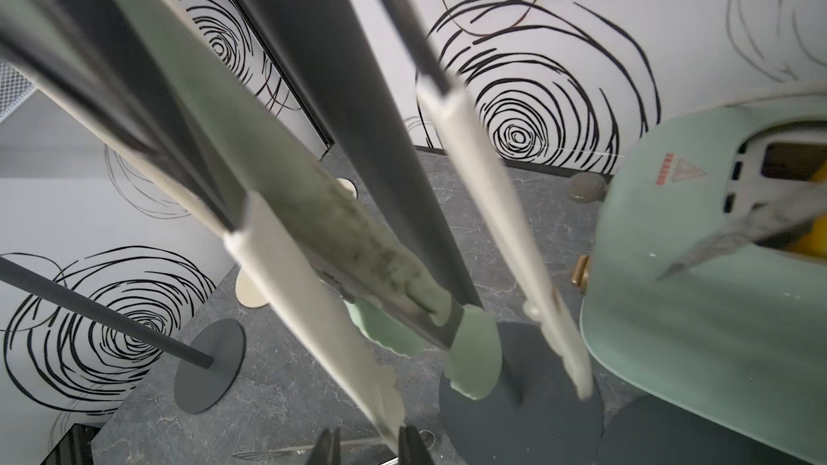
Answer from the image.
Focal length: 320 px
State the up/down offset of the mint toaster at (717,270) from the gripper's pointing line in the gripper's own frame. Shift 1.4 cm up to line up.
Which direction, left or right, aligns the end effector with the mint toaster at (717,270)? I'd say right.
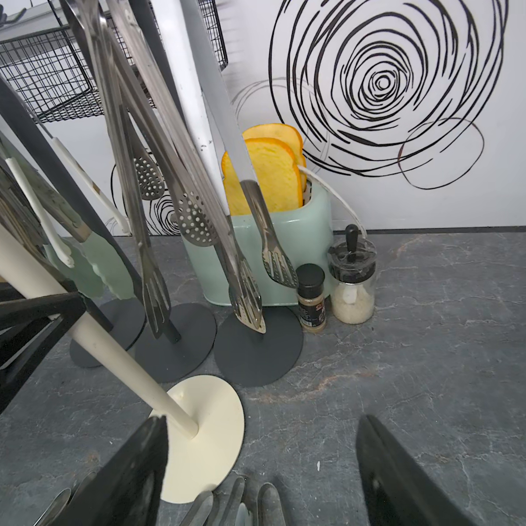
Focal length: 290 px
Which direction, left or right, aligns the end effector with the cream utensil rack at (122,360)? I'd say left.
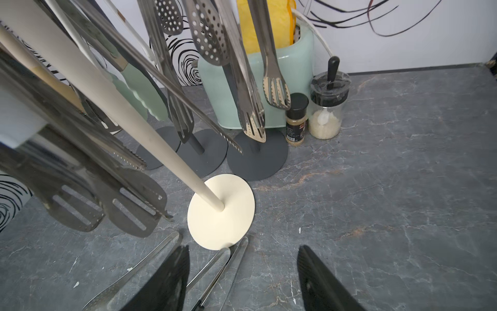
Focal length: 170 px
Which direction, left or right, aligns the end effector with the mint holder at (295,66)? I'd say right.
